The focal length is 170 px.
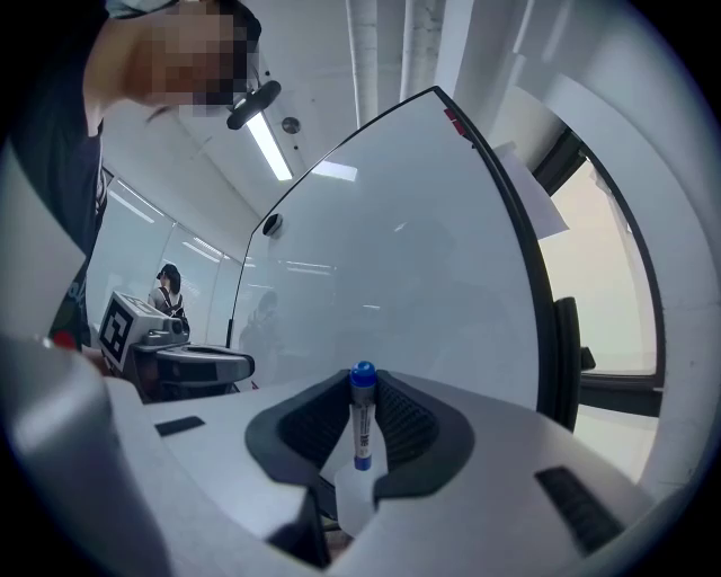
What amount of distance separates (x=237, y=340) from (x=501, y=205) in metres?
0.995

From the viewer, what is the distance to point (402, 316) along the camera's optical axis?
0.215m

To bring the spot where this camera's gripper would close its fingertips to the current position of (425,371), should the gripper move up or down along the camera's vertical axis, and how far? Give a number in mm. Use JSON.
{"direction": "down", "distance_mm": 44}

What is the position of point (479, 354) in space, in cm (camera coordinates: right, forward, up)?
(12.0, 14.8, -6.8)

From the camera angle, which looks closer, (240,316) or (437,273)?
(437,273)

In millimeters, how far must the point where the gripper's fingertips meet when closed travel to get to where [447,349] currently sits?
120

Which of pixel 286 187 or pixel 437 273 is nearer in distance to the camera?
pixel 437 273

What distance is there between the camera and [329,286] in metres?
0.325

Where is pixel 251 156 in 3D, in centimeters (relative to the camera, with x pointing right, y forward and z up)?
(-167.0, 190.4, 199.2)

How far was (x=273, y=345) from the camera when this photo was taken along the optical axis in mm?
429

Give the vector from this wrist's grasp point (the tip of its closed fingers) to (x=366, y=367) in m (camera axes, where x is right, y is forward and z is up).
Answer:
(0.010, -0.004, 0.002)

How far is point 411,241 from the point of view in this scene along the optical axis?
23.1cm

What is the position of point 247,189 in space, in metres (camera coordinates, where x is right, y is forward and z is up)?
(-2.131, 2.528, 1.817)

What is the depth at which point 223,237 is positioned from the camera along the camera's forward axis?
2.613m

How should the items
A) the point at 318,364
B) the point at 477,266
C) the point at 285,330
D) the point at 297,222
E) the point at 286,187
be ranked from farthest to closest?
the point at 286,187, the point at 297,222, the point at 285,330, the point at 318,364, the point at 477,266

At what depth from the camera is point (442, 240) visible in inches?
7.98

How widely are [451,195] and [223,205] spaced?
3759 mm

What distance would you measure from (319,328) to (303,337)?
0.188 feet

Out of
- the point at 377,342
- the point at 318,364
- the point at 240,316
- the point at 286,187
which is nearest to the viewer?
the point at 377,342

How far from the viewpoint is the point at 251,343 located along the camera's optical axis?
54.5cm

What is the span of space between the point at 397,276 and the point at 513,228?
157mm

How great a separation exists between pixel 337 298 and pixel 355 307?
49 mm

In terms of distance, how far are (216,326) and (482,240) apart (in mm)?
3734

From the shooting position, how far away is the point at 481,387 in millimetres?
137

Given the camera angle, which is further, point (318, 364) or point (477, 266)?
point (318, 364)

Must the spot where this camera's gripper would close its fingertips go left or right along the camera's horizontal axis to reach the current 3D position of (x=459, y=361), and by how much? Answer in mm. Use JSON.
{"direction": "right", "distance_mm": 110}

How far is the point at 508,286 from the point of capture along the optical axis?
0.143 metres
